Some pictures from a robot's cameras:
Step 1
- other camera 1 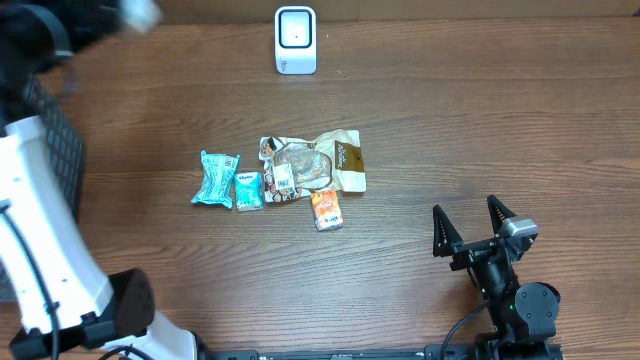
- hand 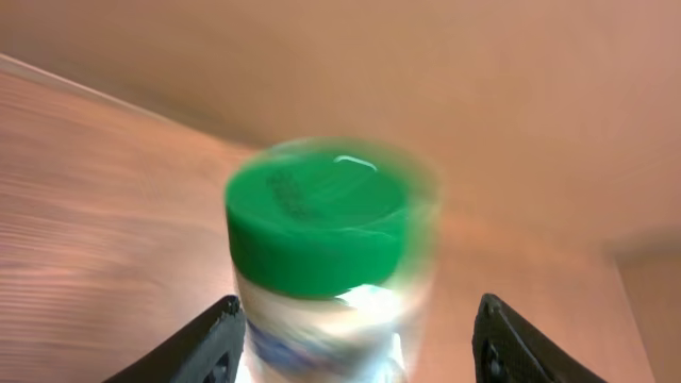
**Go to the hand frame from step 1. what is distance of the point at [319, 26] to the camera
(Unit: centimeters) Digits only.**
41.2

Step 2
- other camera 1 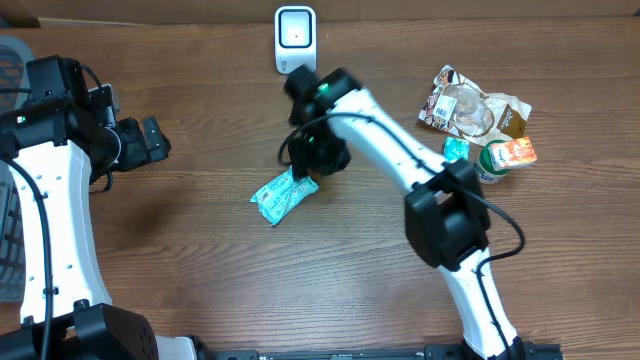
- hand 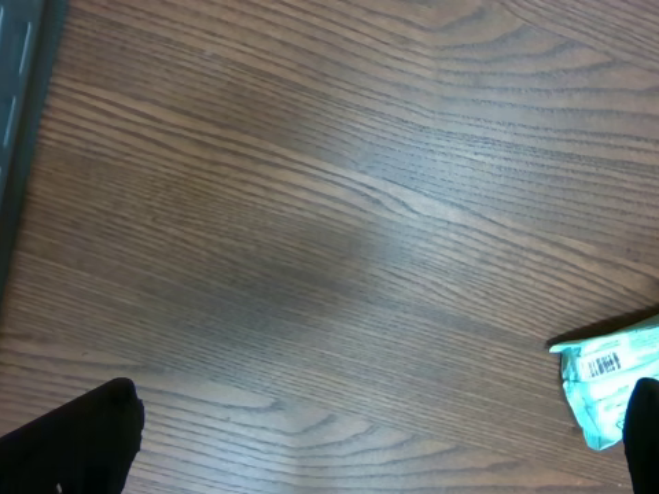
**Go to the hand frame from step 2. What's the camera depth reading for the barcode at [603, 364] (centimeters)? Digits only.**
28.5

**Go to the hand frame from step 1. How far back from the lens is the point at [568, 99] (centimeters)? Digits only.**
46.2

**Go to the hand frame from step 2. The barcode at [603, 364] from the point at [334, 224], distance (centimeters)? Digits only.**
20.4

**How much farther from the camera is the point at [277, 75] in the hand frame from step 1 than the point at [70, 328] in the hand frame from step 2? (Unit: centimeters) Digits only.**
18.7

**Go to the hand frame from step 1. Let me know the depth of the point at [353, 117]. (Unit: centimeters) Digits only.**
54.2

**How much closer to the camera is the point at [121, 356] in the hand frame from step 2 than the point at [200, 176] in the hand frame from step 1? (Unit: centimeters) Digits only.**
25.7

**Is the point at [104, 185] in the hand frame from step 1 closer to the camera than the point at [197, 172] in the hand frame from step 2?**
No.

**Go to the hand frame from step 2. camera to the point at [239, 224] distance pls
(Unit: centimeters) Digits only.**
28.9

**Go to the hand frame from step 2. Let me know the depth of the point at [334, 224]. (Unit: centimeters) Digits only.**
28.9

